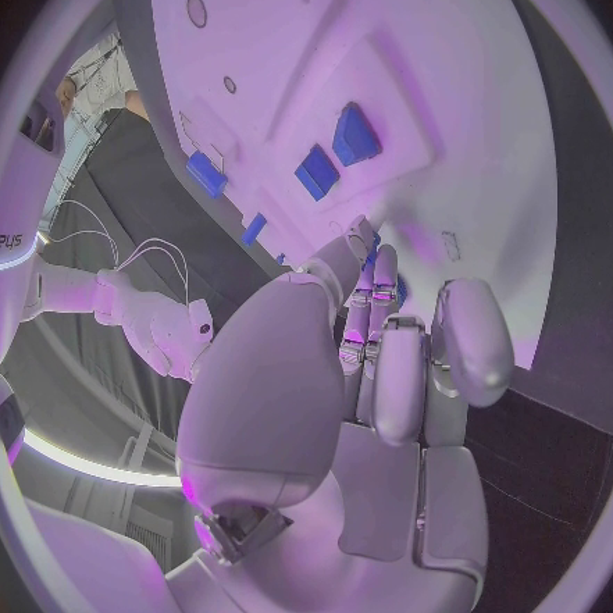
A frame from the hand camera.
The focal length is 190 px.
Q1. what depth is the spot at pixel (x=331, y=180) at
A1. ~0.106 m

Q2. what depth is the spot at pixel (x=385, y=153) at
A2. ~0.076 m

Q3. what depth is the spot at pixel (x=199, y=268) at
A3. ~1.093 m

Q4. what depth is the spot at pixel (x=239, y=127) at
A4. ~0.135 m

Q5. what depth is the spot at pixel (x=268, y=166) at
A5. ~0.160 m

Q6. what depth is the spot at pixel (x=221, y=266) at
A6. ~1.159 m

